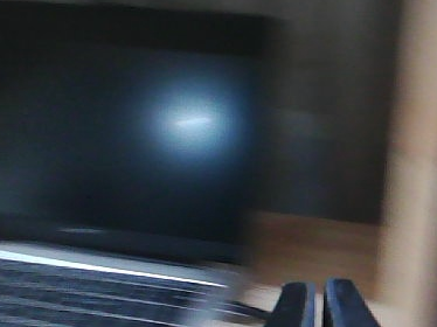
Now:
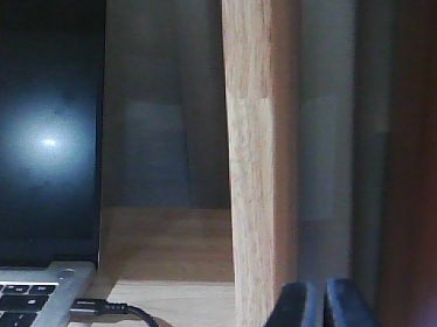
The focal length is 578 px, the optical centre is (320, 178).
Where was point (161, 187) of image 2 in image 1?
[300, 193]
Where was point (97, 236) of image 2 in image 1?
[242, 240]
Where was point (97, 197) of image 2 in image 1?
[245, 204]
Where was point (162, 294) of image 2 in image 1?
hidden
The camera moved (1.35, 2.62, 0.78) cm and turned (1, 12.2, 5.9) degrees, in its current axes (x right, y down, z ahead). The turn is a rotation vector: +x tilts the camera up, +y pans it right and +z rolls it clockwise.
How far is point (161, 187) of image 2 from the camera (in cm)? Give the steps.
In image 1: (300, 193)
Lens distortion: small
Without the rotation = (300, 193) rotated by (-1, -12.2, -5.9) degrees = (176, 212)
Parallax in y = 212 - 187 = 25 px
Pixels from centre = 212 - 178 = 34 px
Depth = (focal length · move down - pixels from centre · move ahead) / parallax = (578 · 2.62 - 34 · 0.78) / 25 = (1514.36 - 26.52) / 25 = 1487.84 / 25 = 59.5 cm
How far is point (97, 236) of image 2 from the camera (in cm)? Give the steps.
In image 1: (242, 240)
Lens distortion: small
Without the rotation = (242, 240) rotated by (-1, -12.2, -5.9) degrees = (119, 268)
Parallax in y = 268 - 236 = 32 px
Pixels from centre = 268 - 178 = 90 px
Depth = (focal length · move down - pixels from centre · move ahead) / parallax = (578 · 2.62 - 90 · 0.78) / 32 = (1514.36 - 70.2) / 32 = 1444.16 / 32 = 45.1 cm
